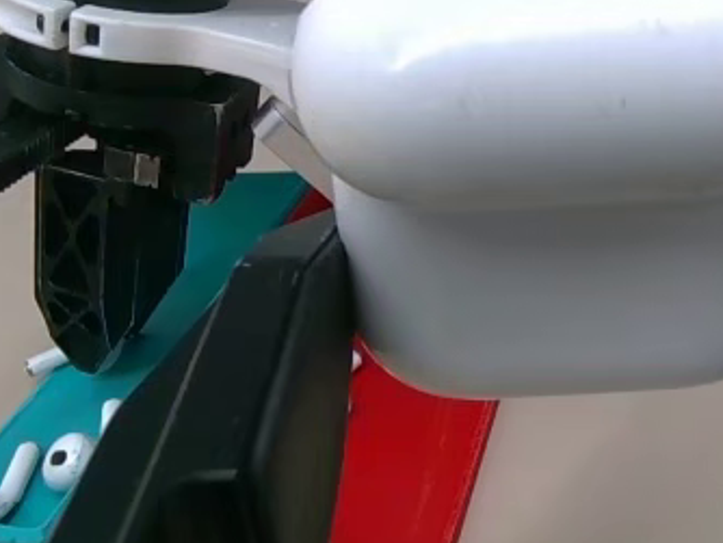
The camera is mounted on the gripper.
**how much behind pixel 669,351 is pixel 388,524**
~11.1 cm

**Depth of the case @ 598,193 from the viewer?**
~7.1 cm

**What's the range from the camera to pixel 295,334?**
~7.6 cm

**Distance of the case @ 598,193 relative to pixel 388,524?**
~14.3 cm

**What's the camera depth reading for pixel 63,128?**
~21.3 cm

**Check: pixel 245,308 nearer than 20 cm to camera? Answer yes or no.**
Yes

